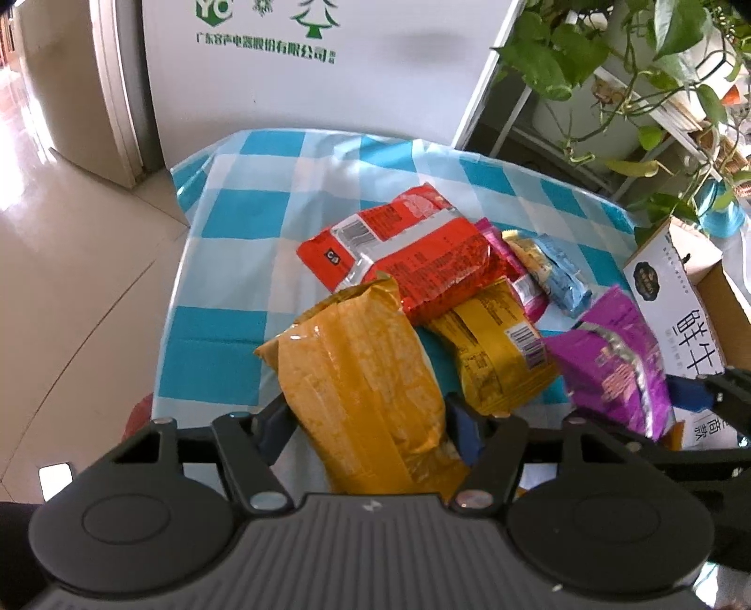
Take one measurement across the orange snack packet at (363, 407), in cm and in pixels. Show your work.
Physical size ≈ 5.1 cm
Edge pixels: (306, 432), (435, 378)
Apparent size = √((435 - 306)² + (432 - 378)²) = 140 px
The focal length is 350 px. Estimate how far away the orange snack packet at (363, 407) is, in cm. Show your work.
Distance = focal length · physical size / apparent size = 350 · 5.1 / 140 = 12.7 cm
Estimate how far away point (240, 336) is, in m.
0.182
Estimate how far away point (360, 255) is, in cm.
19.4
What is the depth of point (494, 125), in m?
0.527
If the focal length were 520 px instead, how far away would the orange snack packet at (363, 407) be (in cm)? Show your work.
Distance = focal length · physical size / apparent size = 520 · 5.1 / 140 = 18.9 cm
